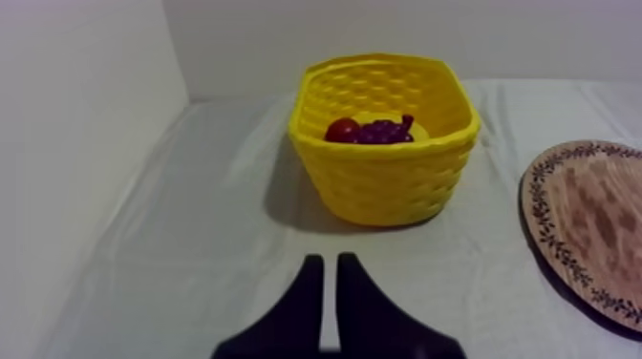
Operator: Is the spot at pixel (214, 319) or is the point near (341, 130) the farther one from the camera? Answer in a sentence.
Robot: Of the spot at pixel (214, 319) and the point near (341, 130), the one sitting further away is the point near (341, 130).
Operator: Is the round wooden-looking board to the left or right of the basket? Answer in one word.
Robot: Right
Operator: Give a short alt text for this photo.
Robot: Yellow basket of fruit beside a round decorated board
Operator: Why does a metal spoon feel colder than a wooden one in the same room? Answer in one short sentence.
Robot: Metal conducts heat away from your hand faster than wood does.
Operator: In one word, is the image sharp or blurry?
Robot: Blurry
Operator: Camera-wise, the point near (191, 239) or the yellow basket near (381, 186), which is closer? Answer in a sentence.
Robot: Checking the point near (191, 239) against the yellow basket near (381, 186), the one with less depth is the yellow basket.
Operator: More than 20 cm between the camera and the point near (409, 120)? Reply YES or NO.
Robot: YES
